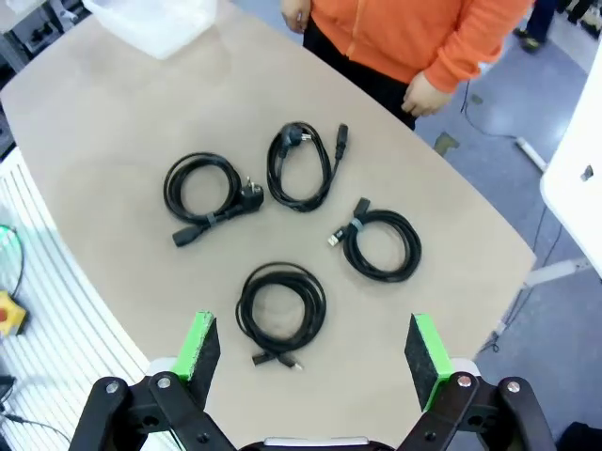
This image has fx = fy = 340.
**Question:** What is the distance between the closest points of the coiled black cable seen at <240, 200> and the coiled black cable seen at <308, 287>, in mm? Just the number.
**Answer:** 79

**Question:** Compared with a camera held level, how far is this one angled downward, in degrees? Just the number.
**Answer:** 72

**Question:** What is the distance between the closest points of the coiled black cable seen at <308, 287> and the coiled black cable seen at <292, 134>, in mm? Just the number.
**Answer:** 82

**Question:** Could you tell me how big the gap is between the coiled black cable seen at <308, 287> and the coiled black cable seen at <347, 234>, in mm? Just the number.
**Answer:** 52

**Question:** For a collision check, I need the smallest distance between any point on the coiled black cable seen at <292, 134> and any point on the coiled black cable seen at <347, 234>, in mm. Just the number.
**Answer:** 47

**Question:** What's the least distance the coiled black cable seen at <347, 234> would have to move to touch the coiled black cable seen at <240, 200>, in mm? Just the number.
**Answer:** 115

